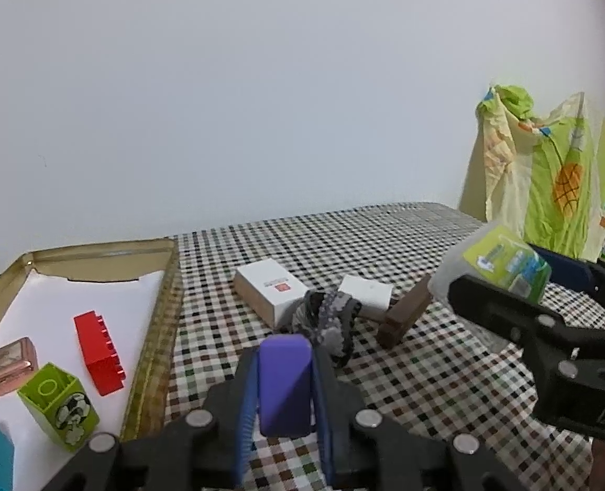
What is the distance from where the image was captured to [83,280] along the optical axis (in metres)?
0.269

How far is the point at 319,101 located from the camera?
1.453ft

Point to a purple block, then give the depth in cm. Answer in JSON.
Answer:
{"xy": [284, 382], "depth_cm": 10.4}

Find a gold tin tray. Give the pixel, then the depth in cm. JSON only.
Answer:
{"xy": [151, 332], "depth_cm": 15.9}

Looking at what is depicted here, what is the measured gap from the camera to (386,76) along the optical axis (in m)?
0.469

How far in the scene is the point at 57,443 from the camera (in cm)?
11.3

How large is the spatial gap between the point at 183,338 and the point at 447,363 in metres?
0.201

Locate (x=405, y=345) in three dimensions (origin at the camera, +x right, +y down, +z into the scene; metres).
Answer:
(0.079, 0.075, 0.228)

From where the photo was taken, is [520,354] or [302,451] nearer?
[302,451]

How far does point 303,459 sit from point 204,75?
0.415m

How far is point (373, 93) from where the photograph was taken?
0.473 m

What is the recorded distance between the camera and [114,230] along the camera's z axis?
1.265 ft

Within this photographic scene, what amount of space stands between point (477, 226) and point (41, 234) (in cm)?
68.9

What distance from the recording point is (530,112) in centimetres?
60.7

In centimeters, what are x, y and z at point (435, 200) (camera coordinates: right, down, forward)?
(28.0, -9.9, 63.6)

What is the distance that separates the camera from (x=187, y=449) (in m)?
0.059

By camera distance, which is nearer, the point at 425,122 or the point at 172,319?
the point at 172,319

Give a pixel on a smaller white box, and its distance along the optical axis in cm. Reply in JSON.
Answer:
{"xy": [364, 294], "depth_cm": 25.7}

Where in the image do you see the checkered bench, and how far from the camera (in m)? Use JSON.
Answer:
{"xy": [425, 390], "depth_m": 0.186}

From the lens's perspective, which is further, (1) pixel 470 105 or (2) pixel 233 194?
(1) pixel 470 105

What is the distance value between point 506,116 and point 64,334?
0.839 m
